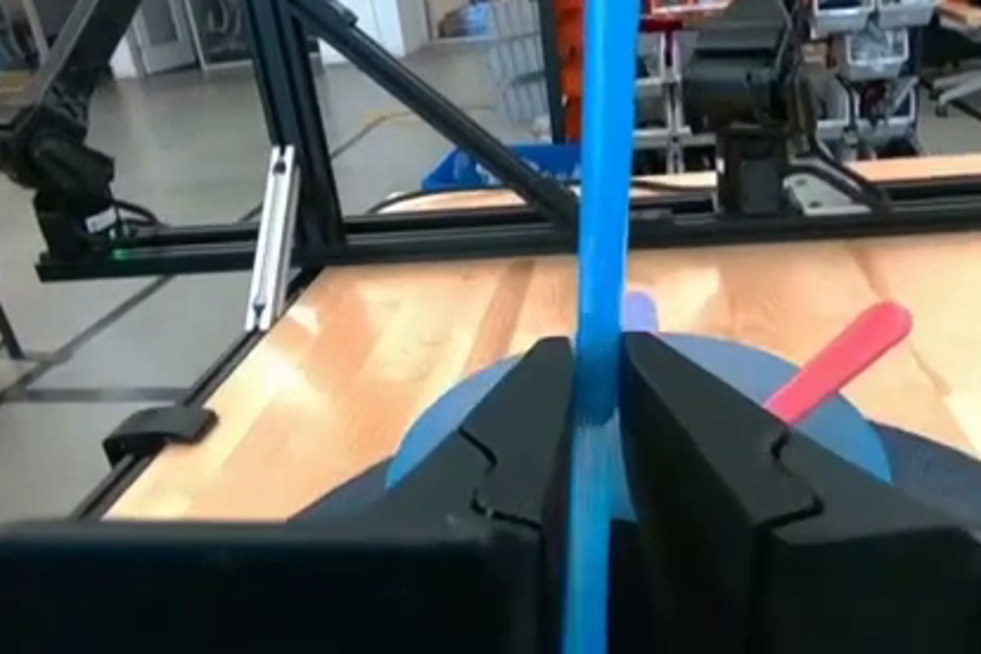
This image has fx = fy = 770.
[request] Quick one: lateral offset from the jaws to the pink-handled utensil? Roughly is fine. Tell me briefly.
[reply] 0.13 m right, more or less.
